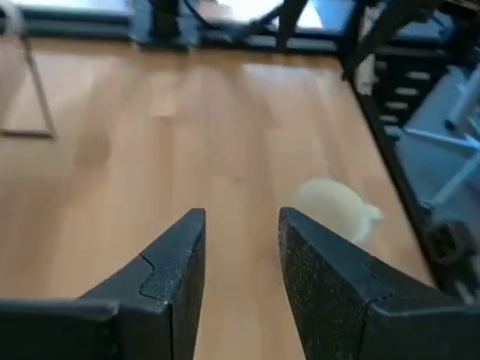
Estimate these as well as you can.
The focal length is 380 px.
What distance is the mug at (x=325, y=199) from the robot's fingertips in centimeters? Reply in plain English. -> approx 35.0cm
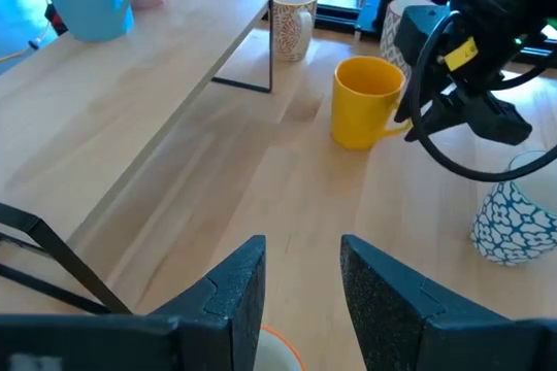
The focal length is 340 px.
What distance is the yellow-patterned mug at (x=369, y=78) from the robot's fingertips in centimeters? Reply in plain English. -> approx 42.1cm
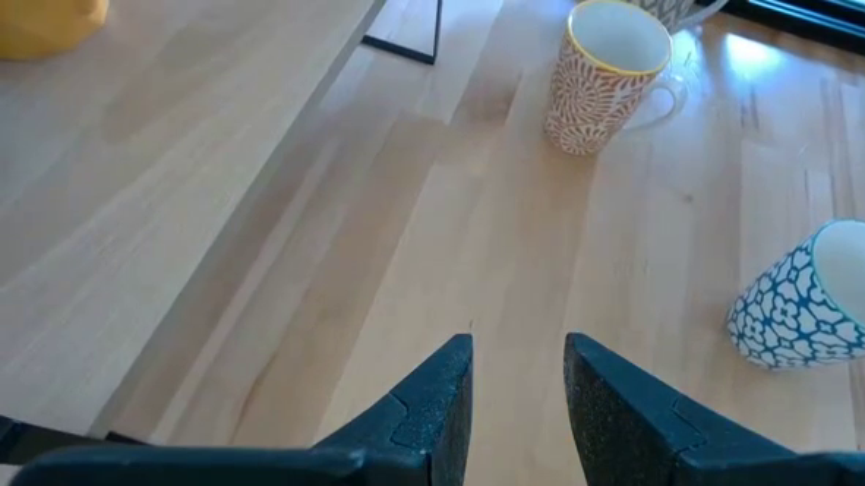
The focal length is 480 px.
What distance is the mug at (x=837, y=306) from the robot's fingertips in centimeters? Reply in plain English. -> approx 26.8cm
